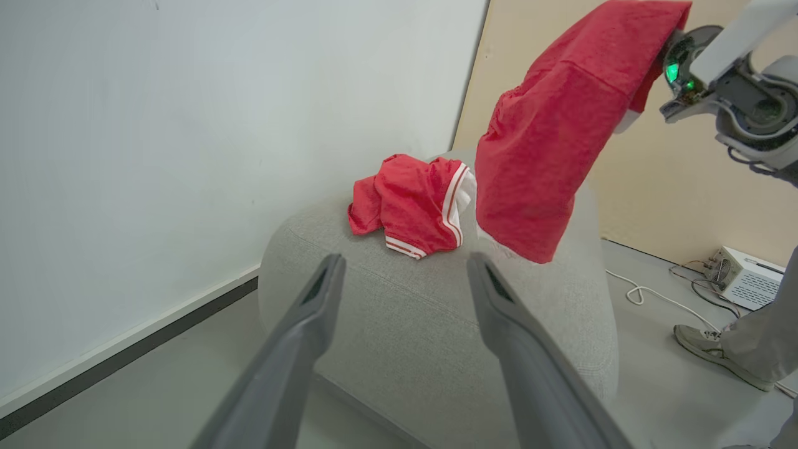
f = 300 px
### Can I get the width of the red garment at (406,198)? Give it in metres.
approximately 0.169 metres

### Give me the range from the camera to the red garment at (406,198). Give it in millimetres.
approximately 458 millimetres

